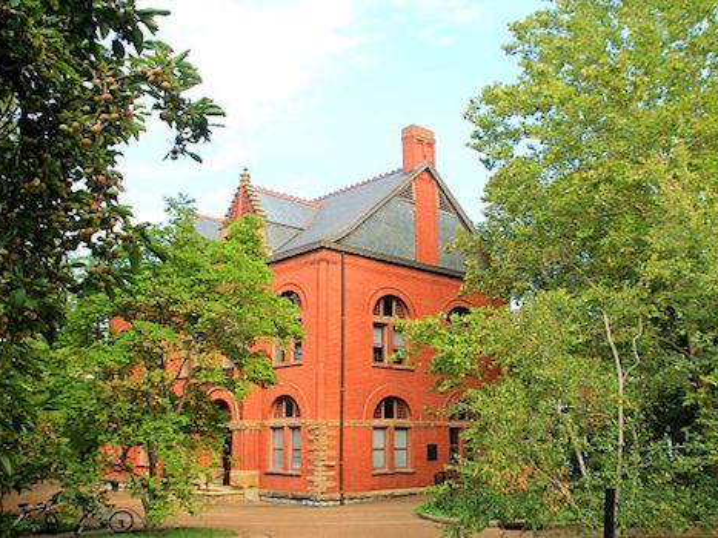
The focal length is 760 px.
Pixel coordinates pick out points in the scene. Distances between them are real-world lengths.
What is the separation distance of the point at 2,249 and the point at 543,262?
1843 centimetres

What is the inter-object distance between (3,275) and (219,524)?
18.8 metres

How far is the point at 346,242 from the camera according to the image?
29.2 m

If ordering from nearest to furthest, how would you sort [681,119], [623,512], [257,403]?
[623,512] → [681,119] → [257,403]

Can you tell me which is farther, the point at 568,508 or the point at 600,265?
the point at 600,265

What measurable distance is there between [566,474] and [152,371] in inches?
450

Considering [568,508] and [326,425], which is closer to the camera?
[568,508]

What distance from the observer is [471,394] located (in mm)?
11691

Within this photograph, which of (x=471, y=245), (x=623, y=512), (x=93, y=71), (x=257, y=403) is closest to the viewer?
(x=93, y=71)

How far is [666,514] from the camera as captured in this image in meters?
10.1

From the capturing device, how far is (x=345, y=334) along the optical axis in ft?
93.1

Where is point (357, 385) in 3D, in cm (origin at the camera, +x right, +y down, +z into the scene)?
(-6, 438, 2853)

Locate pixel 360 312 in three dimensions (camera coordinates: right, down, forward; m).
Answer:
(0.06, 1.69, 29.13)

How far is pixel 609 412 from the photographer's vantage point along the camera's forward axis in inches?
413

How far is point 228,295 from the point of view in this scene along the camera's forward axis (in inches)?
743

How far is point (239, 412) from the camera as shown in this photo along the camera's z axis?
3104 cm

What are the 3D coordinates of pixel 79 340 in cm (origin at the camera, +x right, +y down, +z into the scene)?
(-659, 168, 1797)

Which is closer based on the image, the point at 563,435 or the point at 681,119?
the point at 563,435

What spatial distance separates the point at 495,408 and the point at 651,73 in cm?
1282

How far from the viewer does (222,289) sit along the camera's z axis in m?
19.0

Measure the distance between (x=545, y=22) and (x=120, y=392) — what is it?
637 inches

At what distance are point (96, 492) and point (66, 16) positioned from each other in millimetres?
15936

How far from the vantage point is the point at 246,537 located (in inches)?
745
